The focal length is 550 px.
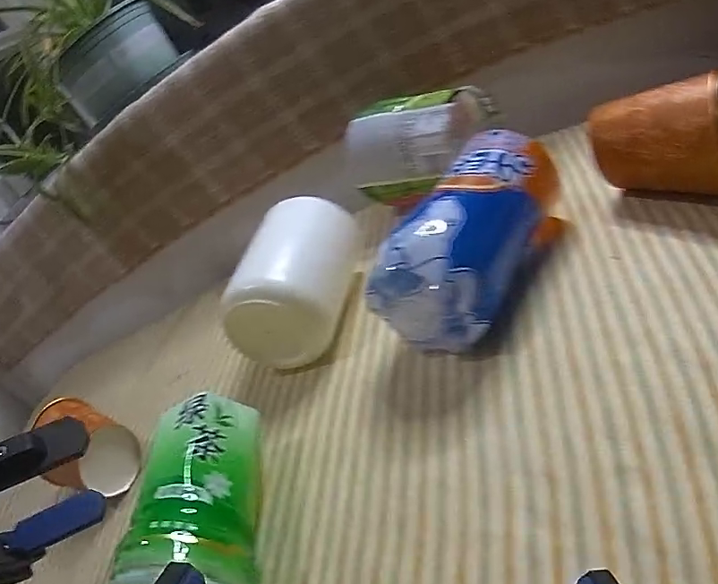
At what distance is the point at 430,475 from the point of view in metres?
0.228

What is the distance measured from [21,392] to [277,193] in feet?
1.670

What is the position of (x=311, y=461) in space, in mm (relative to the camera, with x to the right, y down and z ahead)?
(-25, 87, 276)

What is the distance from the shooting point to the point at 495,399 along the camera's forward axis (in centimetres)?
24.1

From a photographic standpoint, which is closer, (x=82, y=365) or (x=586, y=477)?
(x=586, y=477)

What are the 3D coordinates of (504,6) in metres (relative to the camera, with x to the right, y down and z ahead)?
(0.110, -0.235, 0.391)

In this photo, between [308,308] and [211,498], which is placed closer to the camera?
[211,498]

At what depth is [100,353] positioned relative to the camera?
0.624 meters

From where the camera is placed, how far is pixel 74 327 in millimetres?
618

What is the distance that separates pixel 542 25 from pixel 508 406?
328 mm

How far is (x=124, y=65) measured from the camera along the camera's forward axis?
56.1 cm

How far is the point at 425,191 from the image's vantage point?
38.6 centimetres

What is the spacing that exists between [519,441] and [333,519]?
0.092 m

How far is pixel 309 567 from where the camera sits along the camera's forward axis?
222mm

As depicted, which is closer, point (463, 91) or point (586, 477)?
point (586, 477)

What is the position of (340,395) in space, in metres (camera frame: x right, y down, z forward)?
(-0.010, 0.058, 0.305)

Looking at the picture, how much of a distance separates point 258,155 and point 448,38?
0.631 feet

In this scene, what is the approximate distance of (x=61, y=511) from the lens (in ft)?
0.807

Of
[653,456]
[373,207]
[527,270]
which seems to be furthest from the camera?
[373,207]

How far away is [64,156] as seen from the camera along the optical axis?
450 mm

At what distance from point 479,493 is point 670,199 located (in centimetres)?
20.6

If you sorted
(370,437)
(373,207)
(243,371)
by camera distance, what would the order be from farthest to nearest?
(373,207)
(243,371)
(370,437)

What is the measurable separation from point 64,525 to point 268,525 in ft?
0.368
